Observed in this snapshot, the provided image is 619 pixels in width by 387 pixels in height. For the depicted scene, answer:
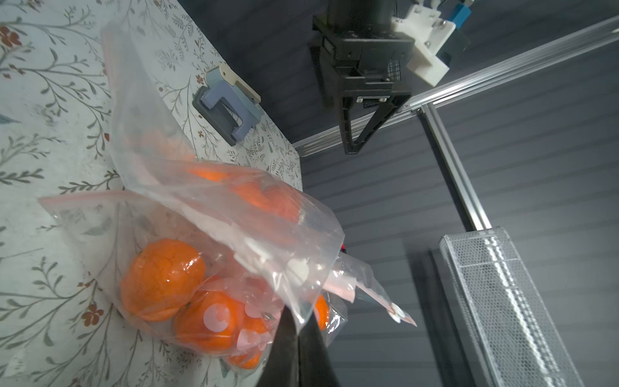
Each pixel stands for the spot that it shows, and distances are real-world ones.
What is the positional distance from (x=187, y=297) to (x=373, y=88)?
0.242 meters

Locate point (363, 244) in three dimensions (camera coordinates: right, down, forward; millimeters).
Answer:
(196, 157, 670)

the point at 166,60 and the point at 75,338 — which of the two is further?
the point at 166,60

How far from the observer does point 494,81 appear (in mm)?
654

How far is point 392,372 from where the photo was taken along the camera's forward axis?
1.750 ft

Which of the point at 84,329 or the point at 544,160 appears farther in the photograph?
the point at 544,160

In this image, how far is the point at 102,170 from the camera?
8.65 inches

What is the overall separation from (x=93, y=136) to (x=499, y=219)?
0.798 meters

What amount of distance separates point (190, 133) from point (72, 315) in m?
0.246

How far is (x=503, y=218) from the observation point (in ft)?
1.796

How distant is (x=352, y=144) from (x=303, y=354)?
0.191 m

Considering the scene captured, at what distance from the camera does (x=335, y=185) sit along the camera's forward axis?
0.777 metres

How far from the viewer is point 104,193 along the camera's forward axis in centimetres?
21.5

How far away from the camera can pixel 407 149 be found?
27.89 inches

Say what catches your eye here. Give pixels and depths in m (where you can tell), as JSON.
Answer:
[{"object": "orange", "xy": [163, 272], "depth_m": 0.191}, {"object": "bag", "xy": [234, 207]}]

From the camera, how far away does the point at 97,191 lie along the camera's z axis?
8.30 inches

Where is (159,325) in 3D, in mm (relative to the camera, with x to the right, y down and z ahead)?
(-135, 121, 208)

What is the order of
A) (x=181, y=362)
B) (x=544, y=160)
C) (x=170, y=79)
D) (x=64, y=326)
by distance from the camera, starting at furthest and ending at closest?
1. (x=544, y=160)
2. (x=170, y=79)
3. (x=181, y=362)
4. (x=64, y=326)
